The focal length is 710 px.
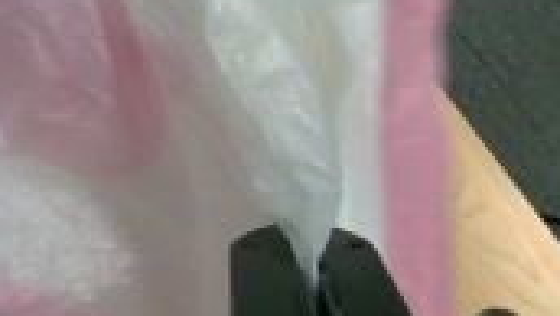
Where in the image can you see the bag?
[34, 96]

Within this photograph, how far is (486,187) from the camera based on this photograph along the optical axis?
1.576 feet

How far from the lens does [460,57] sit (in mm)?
1394

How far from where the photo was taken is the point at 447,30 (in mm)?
1409

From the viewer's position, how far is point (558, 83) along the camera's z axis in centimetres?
144.7

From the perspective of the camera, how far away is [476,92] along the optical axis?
4.491ft
